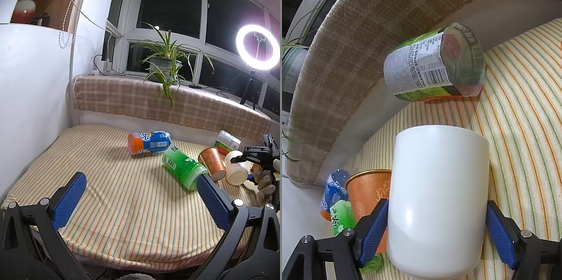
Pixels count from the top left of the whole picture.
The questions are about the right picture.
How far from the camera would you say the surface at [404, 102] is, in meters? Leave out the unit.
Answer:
0.279
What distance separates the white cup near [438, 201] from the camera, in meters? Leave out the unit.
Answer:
0.078
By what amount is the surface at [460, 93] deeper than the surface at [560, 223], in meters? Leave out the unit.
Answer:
0.071
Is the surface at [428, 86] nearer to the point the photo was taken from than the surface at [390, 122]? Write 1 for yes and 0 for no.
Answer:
1
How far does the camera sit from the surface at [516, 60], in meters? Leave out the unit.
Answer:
0.138
